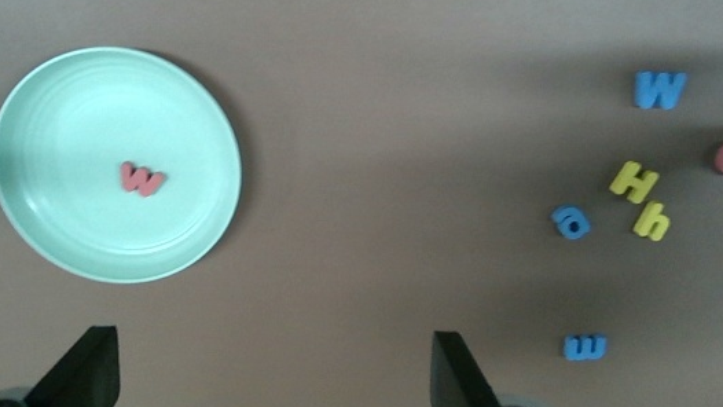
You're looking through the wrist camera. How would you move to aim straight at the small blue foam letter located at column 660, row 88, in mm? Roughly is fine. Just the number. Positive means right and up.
308, 94

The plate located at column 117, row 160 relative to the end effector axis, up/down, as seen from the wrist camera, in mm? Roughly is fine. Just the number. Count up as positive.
33

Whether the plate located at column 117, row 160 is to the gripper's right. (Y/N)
N

